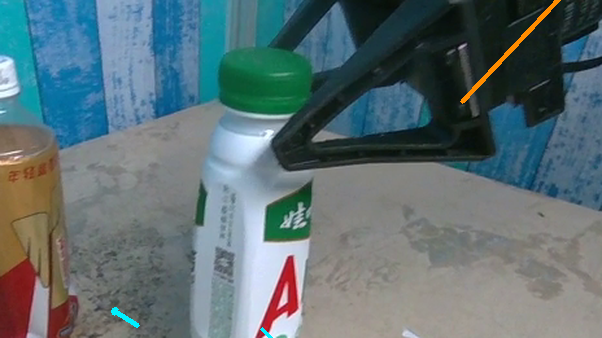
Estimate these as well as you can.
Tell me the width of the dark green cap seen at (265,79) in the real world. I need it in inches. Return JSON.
{"estimate_in": 1.5}

